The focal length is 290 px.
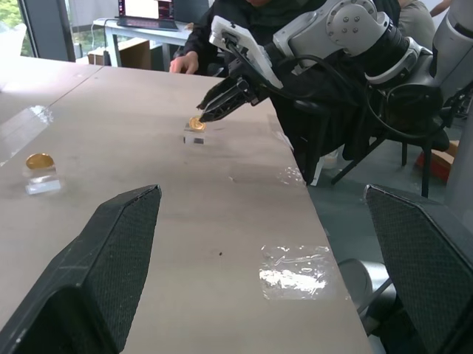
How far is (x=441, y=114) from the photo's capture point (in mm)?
358

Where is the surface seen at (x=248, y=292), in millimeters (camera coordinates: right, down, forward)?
(9, 84, 210)

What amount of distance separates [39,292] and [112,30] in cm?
160.7

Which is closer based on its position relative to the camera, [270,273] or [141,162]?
[270,273]

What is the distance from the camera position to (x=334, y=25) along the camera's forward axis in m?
0.306

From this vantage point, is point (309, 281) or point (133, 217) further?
point (309, 281)

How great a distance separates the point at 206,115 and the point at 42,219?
21.8cm

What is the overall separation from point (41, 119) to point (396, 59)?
1.523ft

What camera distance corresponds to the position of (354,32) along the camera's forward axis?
1.014 ft

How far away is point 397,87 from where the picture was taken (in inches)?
13.53

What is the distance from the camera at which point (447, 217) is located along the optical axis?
69 millimetres

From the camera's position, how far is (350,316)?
20.7 cm

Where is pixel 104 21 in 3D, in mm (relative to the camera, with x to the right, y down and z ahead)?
(-635, -748, 1383)

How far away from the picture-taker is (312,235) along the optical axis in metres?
0.269

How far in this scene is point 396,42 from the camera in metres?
0.319

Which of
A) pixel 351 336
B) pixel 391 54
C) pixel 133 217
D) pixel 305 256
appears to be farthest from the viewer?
pixel 391 54

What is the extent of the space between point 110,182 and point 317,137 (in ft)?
2.377
